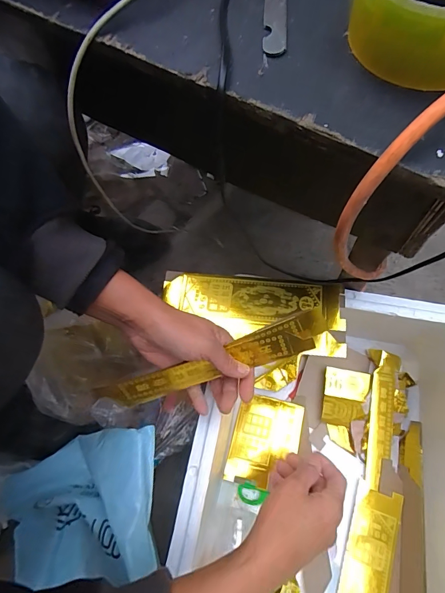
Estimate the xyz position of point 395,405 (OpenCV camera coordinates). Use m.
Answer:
(0.271, 0.165, 0.543)

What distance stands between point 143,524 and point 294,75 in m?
0.437

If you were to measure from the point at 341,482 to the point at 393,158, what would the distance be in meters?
0.341

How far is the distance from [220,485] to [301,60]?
0.525 metres

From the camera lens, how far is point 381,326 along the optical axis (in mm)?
567

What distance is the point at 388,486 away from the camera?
0.518 m

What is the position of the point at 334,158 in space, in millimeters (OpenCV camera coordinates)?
(63, -78, 185)

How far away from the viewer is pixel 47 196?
0.303 metres

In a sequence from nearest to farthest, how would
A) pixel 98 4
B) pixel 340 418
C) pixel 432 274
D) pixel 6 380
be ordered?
pixel 98 4
pixel 6 380
pixel 340 418
pixel 432 274

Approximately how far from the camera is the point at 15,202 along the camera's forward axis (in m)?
0.291

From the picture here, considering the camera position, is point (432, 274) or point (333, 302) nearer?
point (333, 302)

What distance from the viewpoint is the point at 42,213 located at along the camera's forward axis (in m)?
0.303

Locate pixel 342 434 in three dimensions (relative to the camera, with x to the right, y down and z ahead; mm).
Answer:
(188, 207, 549)

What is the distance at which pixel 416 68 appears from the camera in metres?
0.167

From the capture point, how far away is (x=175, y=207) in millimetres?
807

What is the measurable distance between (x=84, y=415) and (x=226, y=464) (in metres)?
0.211

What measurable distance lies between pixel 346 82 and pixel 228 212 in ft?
1.916

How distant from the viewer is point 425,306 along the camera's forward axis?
45.3 centimetres

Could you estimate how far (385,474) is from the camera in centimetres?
52.2

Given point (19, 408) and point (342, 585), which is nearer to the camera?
point (342, 585)

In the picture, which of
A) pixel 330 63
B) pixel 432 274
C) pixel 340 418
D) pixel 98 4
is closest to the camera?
pixel 330 63

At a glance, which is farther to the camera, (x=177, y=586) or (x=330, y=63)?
(x=177, y=586)

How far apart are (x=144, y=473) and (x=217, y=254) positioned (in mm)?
433
